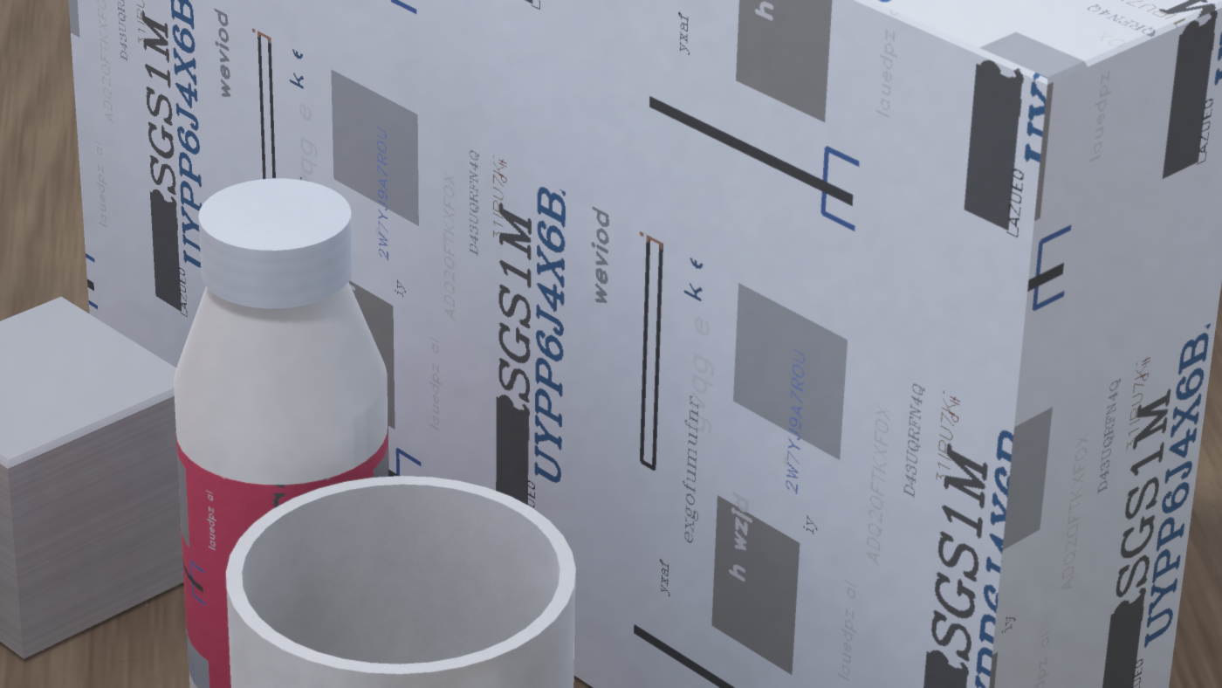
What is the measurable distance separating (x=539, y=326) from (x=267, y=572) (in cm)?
8.6

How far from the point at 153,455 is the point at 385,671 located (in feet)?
0.493

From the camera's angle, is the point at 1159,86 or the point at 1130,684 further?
the point at 1130,684

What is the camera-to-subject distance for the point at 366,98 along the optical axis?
0.719m

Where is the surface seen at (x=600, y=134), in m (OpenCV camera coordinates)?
(-0.002, -0.042, 0.664)

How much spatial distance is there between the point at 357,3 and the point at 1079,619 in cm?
20.2

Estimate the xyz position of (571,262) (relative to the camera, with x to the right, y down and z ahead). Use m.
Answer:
(-0.008, -0.017, 0.685)

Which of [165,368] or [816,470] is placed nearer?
[816,470]

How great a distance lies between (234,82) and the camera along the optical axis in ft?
2.478

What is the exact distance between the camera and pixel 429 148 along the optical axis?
708mm

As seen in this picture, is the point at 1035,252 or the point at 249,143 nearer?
the point at 1035,252

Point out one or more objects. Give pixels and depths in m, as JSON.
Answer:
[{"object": "bottle", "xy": [268, 385], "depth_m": 0.658}]

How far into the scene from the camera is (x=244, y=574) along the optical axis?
63.8 centimetres

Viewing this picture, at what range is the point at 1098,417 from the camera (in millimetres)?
623

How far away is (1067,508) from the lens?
2.059 feet

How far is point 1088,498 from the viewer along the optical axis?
0.632 m

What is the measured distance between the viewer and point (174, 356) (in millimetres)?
817

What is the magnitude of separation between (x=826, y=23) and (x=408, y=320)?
16.5 centimetres
